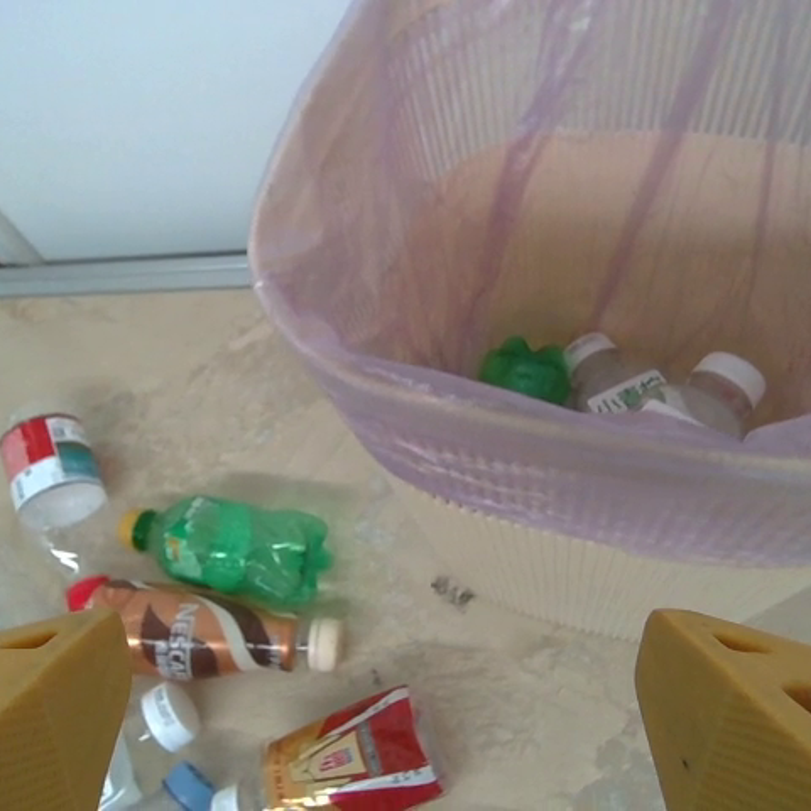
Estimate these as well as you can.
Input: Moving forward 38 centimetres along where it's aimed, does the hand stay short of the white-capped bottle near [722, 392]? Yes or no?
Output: No
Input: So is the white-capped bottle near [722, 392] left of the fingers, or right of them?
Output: Right, that's it.
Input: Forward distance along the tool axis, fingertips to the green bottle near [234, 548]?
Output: Approx. 27.2 centimetres.
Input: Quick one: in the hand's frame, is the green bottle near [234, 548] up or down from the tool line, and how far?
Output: It's 20.6 centimetres down.
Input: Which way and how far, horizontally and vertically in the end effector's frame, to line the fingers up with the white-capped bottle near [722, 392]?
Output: It's 19.8 centimetres right and 9.8 centimetres down.
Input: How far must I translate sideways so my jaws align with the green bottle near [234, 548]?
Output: Should be 9.7 centimetres left.
